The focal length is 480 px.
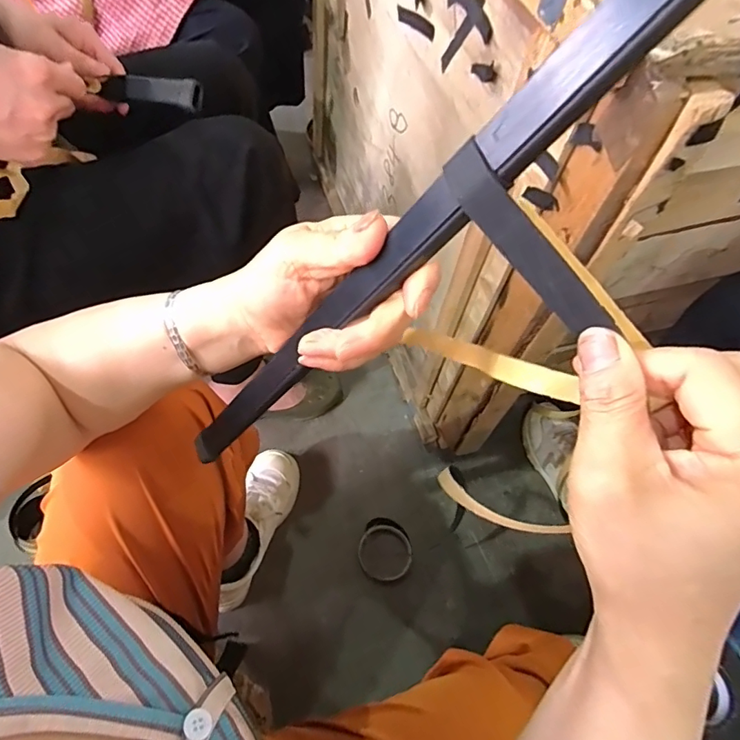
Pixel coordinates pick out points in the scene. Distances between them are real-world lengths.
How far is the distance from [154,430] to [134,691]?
0.19m

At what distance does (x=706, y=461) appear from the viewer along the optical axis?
16.5cm

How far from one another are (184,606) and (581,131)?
51.0 cm

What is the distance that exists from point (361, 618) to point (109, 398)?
54.0 centimetres

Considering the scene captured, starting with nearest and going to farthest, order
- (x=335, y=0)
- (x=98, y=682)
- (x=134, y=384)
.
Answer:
(x=98, y=682) < (x=134, y=384) < (x=335, y=0)

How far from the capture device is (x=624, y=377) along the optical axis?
0.588 feet

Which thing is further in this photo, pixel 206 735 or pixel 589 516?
pixel 206 735

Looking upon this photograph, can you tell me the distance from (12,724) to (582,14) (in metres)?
0.51

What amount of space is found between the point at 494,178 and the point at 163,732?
304 millimetres

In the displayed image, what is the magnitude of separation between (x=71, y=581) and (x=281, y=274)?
19.9 centimetres

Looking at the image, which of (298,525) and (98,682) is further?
(298,525)

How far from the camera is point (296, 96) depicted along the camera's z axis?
1098 millimetres

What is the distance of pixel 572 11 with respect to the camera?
0.36 metres

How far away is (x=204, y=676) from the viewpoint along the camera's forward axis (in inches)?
10.32

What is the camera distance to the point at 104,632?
24.1 cm

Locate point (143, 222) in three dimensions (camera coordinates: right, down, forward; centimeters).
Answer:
(-22.2, -14.2, 46.1)

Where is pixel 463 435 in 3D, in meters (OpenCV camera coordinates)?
(0.140, 0.104, 0.755)

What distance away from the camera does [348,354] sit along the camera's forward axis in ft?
0.74

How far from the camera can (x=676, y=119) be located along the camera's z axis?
1.125 feet

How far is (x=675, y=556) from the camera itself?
0.16 m

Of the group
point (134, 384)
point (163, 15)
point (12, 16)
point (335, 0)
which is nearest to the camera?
point (134, 384)

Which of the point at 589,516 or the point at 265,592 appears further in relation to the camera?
the point at 265,592

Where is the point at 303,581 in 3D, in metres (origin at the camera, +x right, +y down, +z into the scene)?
(-0.102, 0.321, 0.704)
